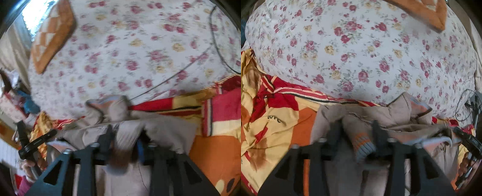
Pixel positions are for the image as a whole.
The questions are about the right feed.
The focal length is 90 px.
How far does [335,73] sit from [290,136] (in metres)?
0.179

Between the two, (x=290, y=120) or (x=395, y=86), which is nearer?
(x=290, y=120)

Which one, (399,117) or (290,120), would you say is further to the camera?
(399,117)

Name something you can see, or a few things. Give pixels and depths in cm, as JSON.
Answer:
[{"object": "beige jacket", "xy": [376, 114], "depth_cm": 21.8}]

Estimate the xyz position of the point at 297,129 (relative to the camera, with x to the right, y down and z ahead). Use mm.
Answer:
(-130, 67, 165)

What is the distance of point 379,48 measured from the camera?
0.198 meters

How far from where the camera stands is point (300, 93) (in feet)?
0.725

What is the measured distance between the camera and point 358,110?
0.686 ft

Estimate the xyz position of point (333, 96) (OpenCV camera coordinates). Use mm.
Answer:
(-64, -7, 244)

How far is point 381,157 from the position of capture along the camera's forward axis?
0.215ft

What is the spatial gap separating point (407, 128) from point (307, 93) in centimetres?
28.4

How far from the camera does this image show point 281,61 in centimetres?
18.8

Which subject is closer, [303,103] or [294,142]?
[294,142]

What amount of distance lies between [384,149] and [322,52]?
227mm

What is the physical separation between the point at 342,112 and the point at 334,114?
0.058 ft

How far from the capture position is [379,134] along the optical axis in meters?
0.091

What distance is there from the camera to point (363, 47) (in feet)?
0.641

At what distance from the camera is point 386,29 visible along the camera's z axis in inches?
7.14
